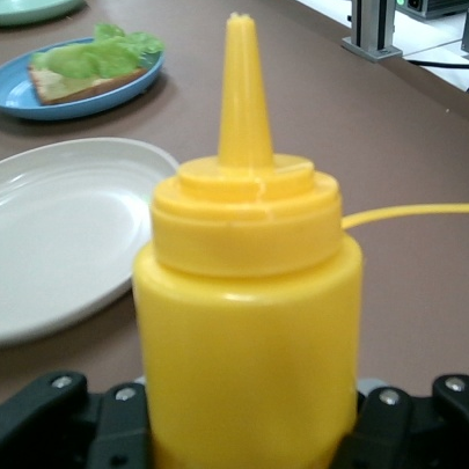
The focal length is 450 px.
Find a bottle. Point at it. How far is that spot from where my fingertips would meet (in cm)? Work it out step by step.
Where the fingertips would meet: at (268, 356), depth ~ 16.4 cm
Bottle: at (247, 275), depth ~ 8.1 cm
Forward = object depth - fingertip depth = 8.1 - 16.4 = -8.3 cm
Right of the fingertips ~ 0.2 cm
Down from the fingertips ~ -4.5 cm
Total distance = sqrt(forward**2 + right**2 + down**2) = sqrt((-8.3)**2 + 0.2**2 + (-4.5)**2) = 9.4 cm
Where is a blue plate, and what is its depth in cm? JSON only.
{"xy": [8, 89], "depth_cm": 50.7}
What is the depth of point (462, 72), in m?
0.512
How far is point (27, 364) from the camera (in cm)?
24.8
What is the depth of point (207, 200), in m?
0.083
